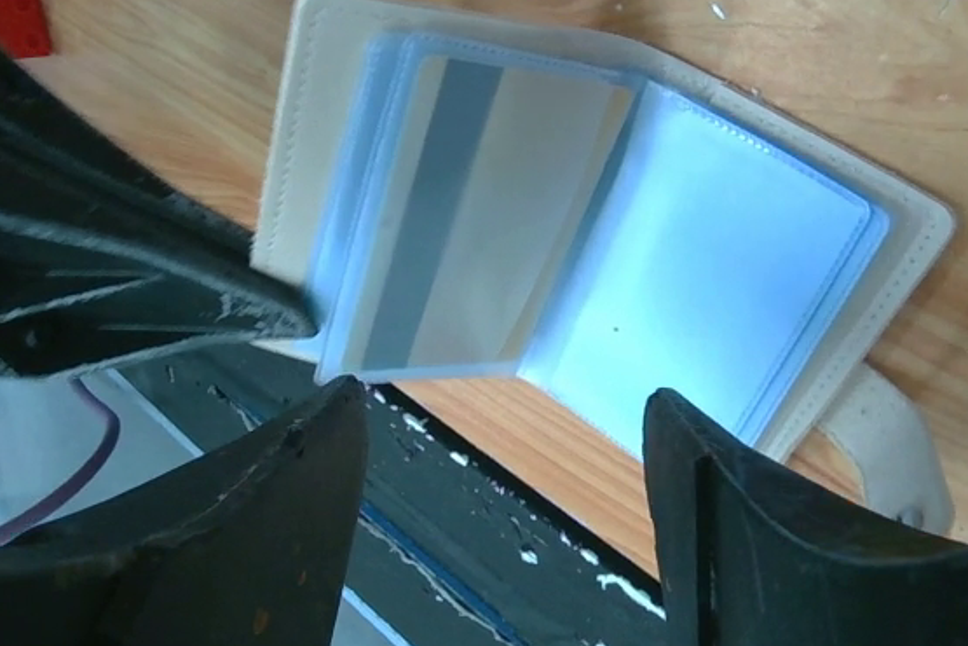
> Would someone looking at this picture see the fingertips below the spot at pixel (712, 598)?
No.
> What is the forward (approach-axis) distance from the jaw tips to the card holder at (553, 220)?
Still 0.054 m.
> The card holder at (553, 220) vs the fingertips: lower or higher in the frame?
The card holder at (553, 220) is higher in the frame.
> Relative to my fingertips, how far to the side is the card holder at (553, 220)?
My estimate is 0.011 m to the right.
